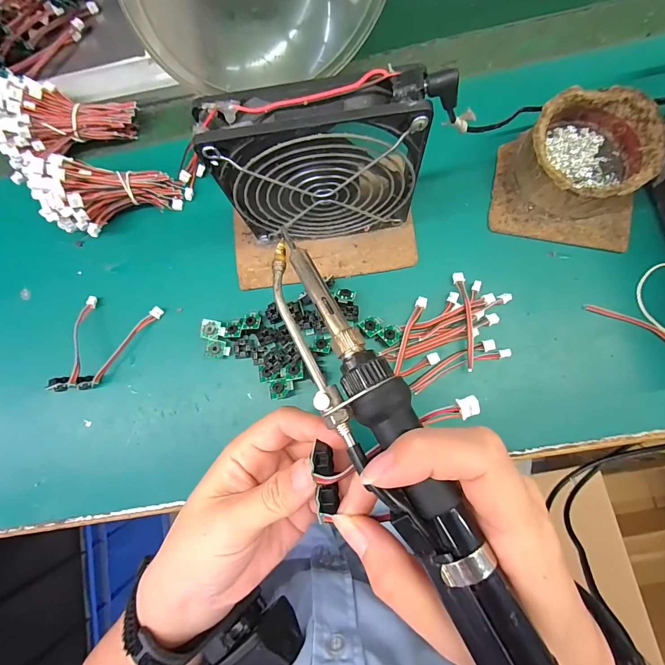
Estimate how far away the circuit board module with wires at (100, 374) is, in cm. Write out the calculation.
Opposite edges: (45, 388), (164, 310)
Real size ≈ 11.2 cm
Size in pixels = √((164 − 45)² + (388 − 310)²) = 142 px
Focal length ≈ 350 px
Distance = focal length × real size / size in pixels = 350 × 11.2 / 142 = 27.6 cm
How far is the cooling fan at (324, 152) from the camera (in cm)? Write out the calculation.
Opposite edges: (191, 143), (457, 103)
Real size ≈ 17.3 cm
Size in pixels = √((457 − 191)² + (143 − 103)²) = 269 px
Distance = focal length × real size / size in pixels = 350 × 17.3 / 269 = 22.5 cm
